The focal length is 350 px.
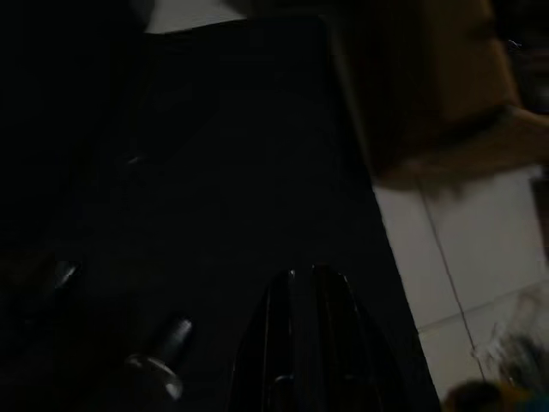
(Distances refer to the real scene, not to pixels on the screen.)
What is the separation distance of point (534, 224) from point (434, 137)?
48.8cm

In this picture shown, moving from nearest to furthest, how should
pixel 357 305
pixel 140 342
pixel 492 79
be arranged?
1. pixel 357 305
2. pixel 492 79
3. pixel 140 342

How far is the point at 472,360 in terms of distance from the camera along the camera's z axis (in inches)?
28.91

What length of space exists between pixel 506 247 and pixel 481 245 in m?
0.064

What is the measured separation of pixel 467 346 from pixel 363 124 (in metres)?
0.523

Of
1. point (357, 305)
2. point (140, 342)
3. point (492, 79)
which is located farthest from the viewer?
point (140, 342)

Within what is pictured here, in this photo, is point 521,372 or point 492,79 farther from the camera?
point 521,372

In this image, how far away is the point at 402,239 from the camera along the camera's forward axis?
721 mm

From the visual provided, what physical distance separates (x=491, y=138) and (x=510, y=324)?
1.793ft

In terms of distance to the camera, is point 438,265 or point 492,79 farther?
point 438,265

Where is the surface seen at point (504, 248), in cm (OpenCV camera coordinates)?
(50.6, 10.2, 76.1)

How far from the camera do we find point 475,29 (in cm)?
41.9

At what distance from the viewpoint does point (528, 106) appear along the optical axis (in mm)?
459

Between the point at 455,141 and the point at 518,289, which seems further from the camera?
the point at 518,289

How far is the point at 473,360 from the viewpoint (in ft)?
2.410

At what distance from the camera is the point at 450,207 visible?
2.457 feet

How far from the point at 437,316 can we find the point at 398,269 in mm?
134

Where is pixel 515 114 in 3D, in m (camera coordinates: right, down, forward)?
(0.280, -0.102, 0.401)

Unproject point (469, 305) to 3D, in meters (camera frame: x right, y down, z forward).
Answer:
(0.432, 0.230, 0.767)

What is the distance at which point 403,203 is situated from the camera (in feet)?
2.368

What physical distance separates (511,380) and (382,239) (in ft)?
1.331

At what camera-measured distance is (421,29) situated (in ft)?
1.564

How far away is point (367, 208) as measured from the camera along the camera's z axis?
28.02 inches
